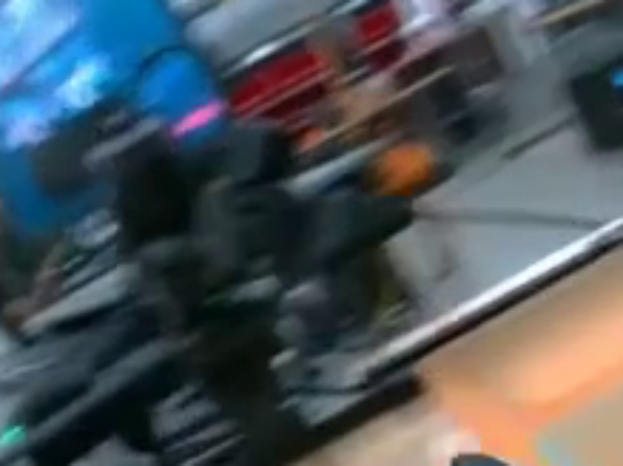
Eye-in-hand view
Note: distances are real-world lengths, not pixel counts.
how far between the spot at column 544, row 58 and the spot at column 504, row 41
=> 9.2in.
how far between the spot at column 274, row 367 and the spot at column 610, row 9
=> 181.1in.
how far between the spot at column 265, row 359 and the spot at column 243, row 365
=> 0.8in.
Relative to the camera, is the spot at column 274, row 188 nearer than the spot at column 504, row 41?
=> Yes.
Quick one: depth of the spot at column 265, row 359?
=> 29.7in.
